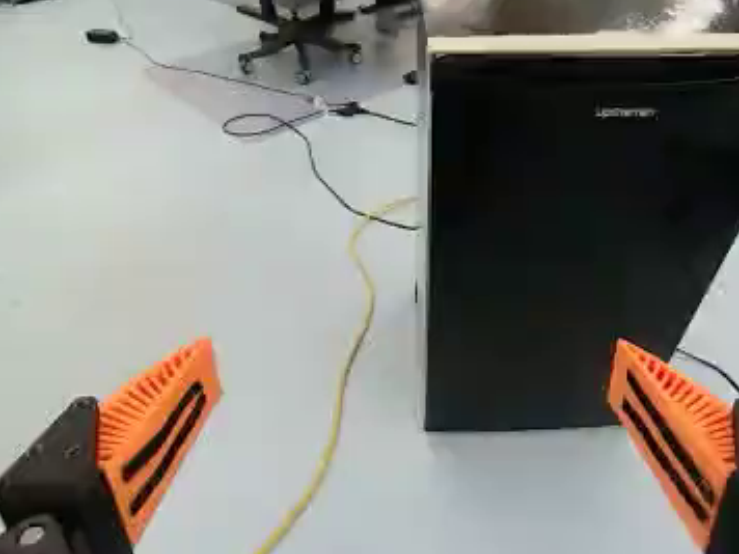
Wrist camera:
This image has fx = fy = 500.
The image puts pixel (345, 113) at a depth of 224 centimeters.
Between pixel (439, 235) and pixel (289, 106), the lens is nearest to pixel (439, 235).
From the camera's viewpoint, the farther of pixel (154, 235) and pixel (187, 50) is pixel (187, 50).
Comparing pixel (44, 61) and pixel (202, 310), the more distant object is pixel (44, 61).
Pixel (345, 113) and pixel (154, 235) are 103 centimeters apart.
